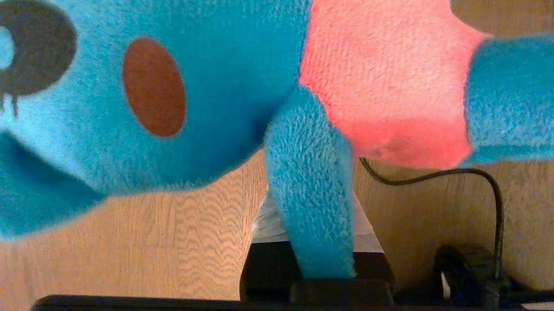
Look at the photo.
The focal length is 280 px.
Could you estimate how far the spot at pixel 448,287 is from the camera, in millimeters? Approx. 553mm.
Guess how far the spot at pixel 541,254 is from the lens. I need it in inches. Approx. 22.6in.
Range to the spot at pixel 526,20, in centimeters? Approx. 48.1cm.
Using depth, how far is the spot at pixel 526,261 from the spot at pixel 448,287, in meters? Approx. 0.181m.
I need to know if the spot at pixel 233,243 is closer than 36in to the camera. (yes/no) Yes.
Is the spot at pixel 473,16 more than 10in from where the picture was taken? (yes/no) Yes.
